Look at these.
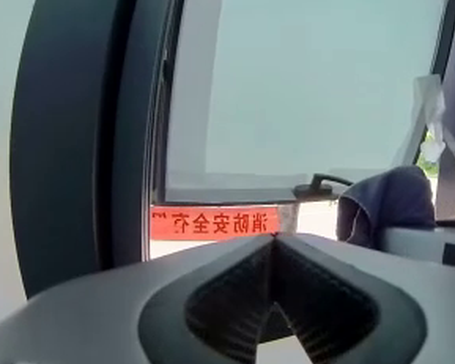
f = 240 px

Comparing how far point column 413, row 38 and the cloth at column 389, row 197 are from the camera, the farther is point column 413, row 38.
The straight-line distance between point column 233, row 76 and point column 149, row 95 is 30.2 cm.
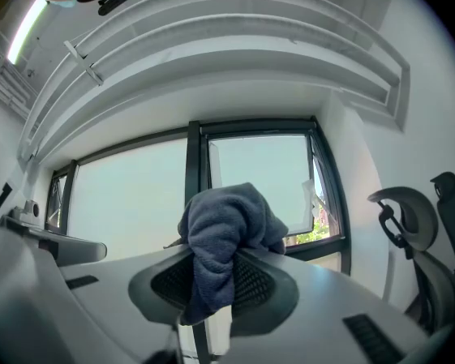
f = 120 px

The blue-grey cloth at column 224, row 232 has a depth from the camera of 7.9 cm.
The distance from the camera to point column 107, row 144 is 81.9 cm.
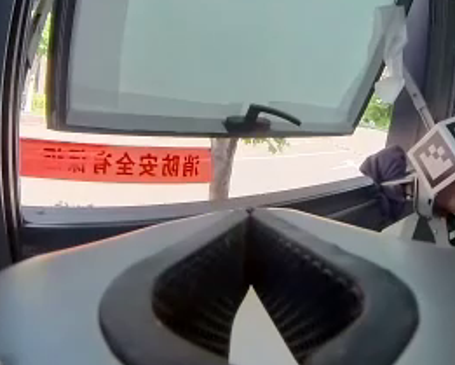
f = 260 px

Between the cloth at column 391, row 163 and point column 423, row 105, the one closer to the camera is the cloth at column 391, row 163.
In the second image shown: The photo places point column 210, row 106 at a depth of 70.5 cm.
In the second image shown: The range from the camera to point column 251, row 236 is 9.0 cm.
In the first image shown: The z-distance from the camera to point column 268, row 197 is 61.3 cm.
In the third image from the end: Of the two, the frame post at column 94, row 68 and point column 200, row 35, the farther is point column 200, row 35.
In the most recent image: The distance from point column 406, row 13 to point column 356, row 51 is 19.8 cm.
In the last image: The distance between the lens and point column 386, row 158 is 39.6 cm.
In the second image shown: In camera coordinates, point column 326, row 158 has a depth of 71.2 cm.
